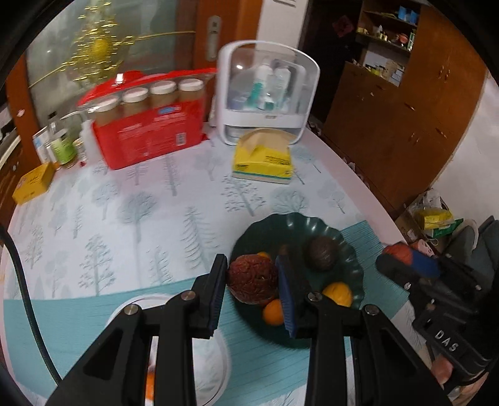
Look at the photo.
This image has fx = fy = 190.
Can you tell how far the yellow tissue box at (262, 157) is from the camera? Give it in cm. 40.7 cm
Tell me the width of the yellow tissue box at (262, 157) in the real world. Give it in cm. 12.8 cm
